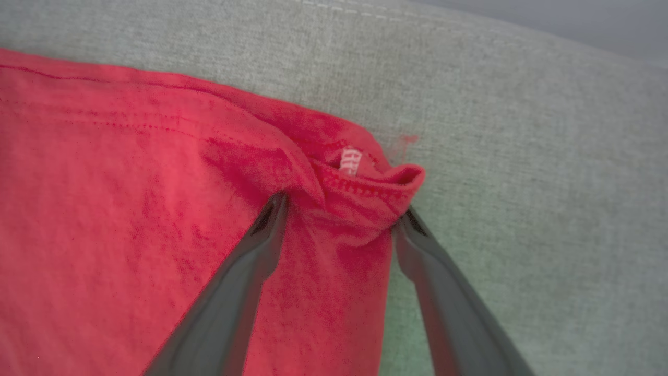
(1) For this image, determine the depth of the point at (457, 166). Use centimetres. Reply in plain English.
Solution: It's roughly 12.2 centimetres from the lens.
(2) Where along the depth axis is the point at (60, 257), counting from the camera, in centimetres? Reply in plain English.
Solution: Roughly 10.5 centimetres from the viewpoint.
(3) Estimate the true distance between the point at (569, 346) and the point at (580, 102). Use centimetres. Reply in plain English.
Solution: It's about 12.2 centimetres.
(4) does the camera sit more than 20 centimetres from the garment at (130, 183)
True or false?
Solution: False
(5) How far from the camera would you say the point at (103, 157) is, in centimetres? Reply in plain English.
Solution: The depth is 11.0 centimetres.
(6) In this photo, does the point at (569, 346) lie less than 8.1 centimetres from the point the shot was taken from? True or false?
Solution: False
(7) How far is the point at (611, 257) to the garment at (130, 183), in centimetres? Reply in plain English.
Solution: 22.9 centimetres or so.
